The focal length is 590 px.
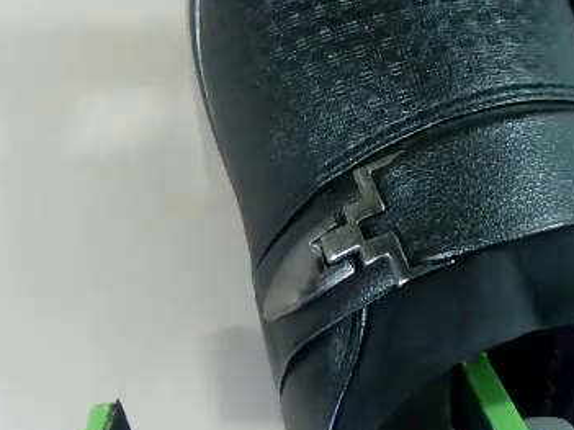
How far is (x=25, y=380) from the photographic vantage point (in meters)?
0.171

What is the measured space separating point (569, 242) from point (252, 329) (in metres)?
0.113

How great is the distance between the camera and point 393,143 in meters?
0.109

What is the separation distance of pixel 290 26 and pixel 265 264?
51mm

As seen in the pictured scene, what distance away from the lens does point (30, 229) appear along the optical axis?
16.0 cm

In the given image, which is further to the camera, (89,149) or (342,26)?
(89,149)

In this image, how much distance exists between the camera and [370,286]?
0.104m

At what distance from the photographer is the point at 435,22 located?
112mm

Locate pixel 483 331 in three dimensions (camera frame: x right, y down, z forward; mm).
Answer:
(34, 20, 96)

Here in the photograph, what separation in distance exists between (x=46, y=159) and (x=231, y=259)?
0.206 ft

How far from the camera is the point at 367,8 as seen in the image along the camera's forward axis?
0.116 m

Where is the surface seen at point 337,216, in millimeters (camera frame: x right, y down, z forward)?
(10, 0, 110)

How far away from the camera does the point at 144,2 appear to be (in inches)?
5.97

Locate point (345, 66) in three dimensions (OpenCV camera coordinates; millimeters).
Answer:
(12, -30, 116)

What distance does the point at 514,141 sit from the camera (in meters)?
0.103

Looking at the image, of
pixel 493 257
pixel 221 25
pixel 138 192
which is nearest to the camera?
pixel 493 257

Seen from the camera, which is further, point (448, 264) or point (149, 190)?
point (149, 190)

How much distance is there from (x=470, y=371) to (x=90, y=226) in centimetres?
11.0

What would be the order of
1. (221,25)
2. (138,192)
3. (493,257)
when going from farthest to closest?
(138,192), (221,25), (493,257)

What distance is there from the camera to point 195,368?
0.610 feet

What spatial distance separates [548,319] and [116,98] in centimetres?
12.2

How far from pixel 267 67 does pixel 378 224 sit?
1.71 inches

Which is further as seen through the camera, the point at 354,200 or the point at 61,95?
the point at 61,95
